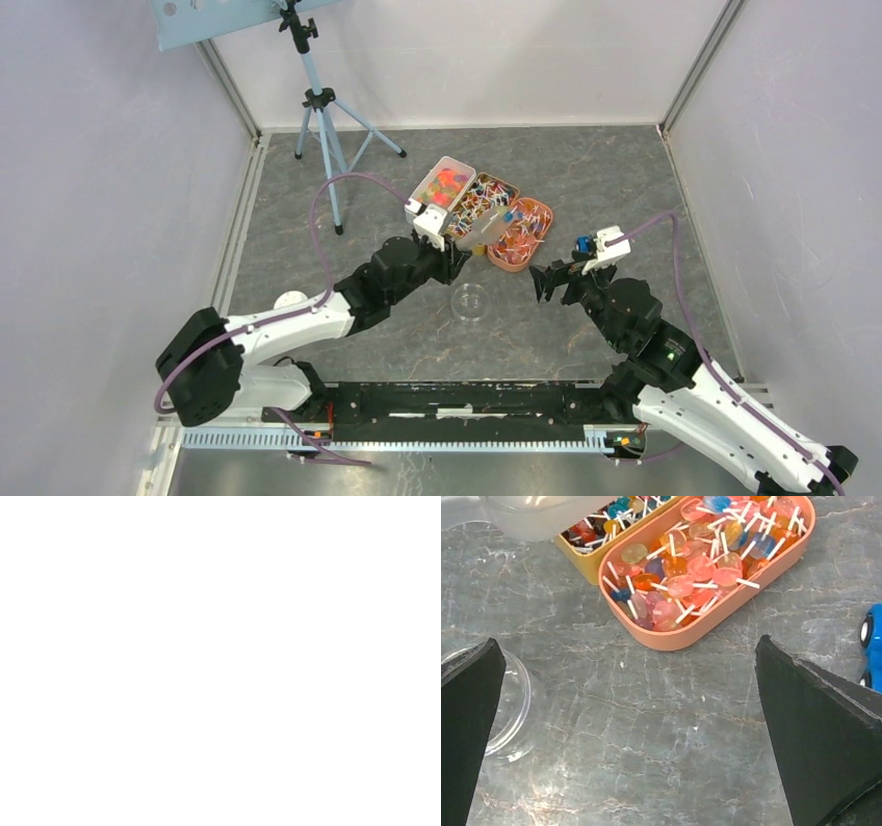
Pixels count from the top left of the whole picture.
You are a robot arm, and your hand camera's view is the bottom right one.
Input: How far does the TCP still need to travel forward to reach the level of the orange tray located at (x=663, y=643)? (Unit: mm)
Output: Roughly 115 mm ahead of the tips.
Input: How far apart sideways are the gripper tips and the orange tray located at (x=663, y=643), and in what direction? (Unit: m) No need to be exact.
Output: Around 0.03 m to the right.
